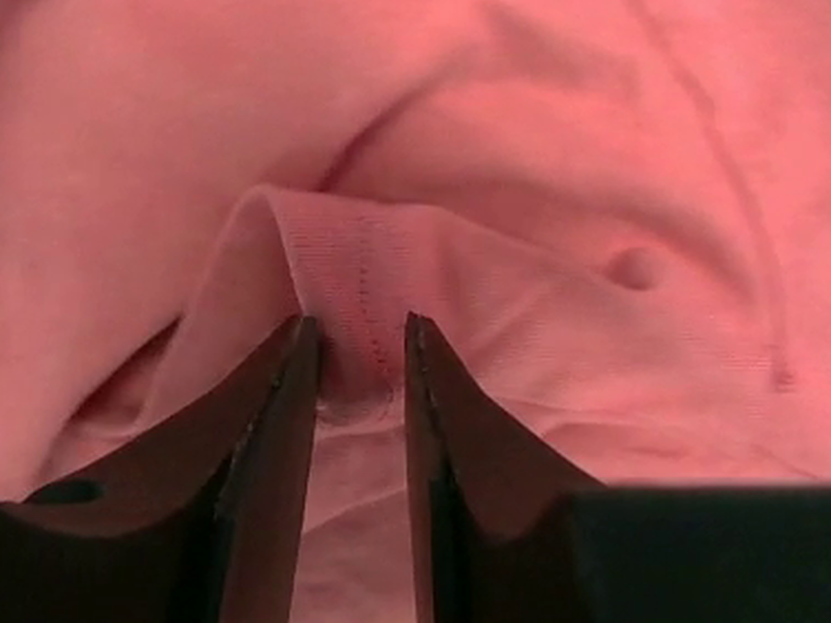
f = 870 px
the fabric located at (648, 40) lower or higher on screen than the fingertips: higher
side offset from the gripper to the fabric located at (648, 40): 5 cm right
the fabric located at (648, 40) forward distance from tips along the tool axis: 5 cm
